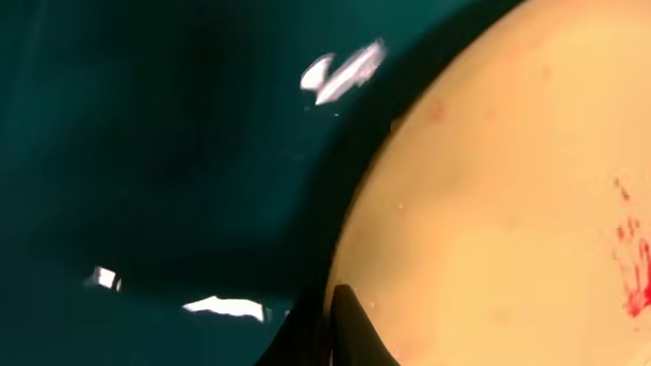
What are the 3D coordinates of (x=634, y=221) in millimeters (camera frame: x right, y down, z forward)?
(106, 13, 112)

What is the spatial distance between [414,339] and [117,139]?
102 millimetres

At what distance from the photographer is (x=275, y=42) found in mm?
78

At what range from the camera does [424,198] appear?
9.9 cm

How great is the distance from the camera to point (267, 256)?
0.303 ft

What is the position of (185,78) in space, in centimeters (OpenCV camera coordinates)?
(-3.3, -2.4, 7.6)

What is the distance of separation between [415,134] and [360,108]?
19 millimetres

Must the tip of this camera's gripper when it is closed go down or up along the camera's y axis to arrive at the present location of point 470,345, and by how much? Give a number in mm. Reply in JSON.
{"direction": "down", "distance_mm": 20}

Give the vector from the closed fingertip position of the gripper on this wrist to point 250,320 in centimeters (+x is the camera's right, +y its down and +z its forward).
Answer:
(-2.2, 0.7, 0.2)

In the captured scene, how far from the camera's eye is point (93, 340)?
9.0 cm

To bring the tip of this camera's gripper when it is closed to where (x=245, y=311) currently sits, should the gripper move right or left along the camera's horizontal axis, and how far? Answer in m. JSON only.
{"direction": "left", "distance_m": 0.023}

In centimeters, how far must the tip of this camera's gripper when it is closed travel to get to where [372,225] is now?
2.6

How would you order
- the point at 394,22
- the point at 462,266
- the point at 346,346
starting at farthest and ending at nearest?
the point at 462,266 > the point at 394,22 > the point at 346,346

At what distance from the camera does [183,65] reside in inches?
2.96

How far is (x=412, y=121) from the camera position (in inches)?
3.67

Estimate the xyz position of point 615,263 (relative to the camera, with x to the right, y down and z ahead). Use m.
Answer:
(0.102, 0.028, 0.115)

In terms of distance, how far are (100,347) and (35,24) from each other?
82mm

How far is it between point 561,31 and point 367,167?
7.1cm

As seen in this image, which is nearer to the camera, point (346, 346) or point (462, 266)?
point (346, 346)

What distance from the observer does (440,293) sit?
10.4 centimetres

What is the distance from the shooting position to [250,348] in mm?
101

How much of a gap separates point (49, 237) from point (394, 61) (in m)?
0.097

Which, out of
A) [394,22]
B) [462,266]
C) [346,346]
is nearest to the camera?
[346,346]

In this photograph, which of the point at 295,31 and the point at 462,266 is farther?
the point at 462,266

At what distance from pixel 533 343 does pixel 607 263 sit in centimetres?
3.8

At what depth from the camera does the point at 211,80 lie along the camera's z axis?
0.077 meters

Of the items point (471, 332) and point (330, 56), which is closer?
point (330, 56)
